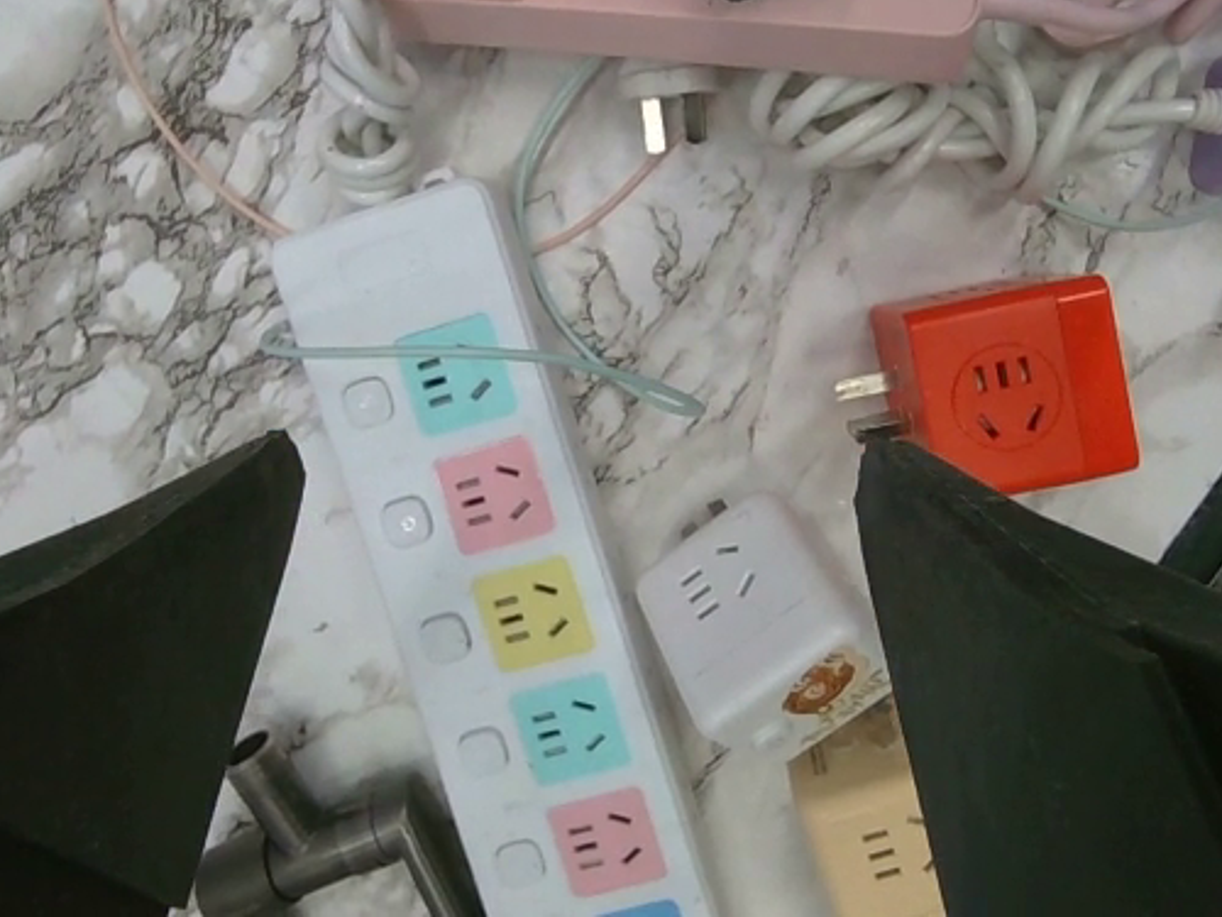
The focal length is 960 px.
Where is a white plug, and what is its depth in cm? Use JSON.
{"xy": [771, 649], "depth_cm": 27.2}
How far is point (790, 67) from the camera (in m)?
0.280
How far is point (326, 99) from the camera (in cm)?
34.4
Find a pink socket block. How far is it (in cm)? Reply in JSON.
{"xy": [607, 842], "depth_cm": 32.4}
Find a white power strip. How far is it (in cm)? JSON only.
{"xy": [472, 495], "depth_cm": 31.8}
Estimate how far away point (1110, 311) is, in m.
0.272
